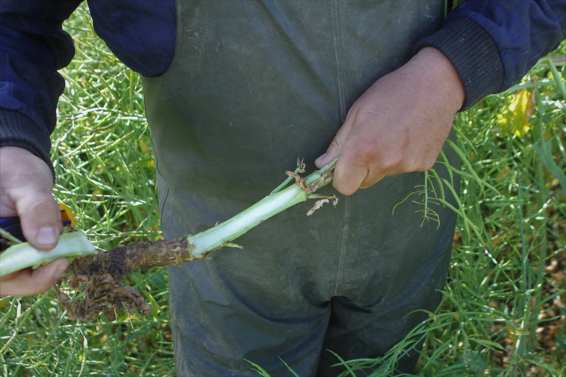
In this picture, how far from the camera is the green plant stem at 257,213? Give it in inches. Answer in JSON.
=> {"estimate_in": 22.9}
In this picture, how far from the camera is the black ribbed cuff at 468,57? Give it in inches. Answer in JSON.
=> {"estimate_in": 22.3}
In this picture, how far from the camera is the spot at pixel 422,100? Give it in inches. Answer in JSON.
=> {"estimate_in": 22.1}
In this picture, how far from the camera is the spot at pixel 354,26? Give it in inches. Answer in JSON.
=> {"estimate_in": 21.8}
In this picture, how far from the camera is the spot at pixel 233,112? Give it in inches. Answer in JSON.
=> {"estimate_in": 22.8}
In this picture, how far from the camera is the spot at pixel 3,275? Give it in inches. Answer in JSON.
=> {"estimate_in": 19.4}
